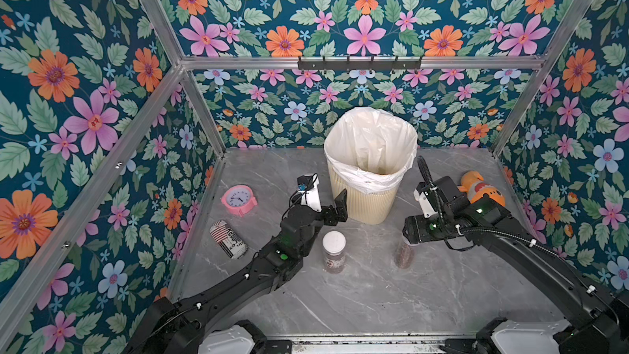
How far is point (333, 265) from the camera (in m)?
0.833
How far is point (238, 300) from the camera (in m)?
0.496
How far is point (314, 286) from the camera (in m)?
0.870
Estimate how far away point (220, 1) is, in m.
0.815
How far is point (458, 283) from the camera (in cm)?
87.6
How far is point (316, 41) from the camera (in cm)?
90.7
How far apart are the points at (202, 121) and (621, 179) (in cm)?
131.8
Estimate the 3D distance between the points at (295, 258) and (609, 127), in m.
0.854
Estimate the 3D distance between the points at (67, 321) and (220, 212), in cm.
49.4
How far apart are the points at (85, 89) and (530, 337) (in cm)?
104.0
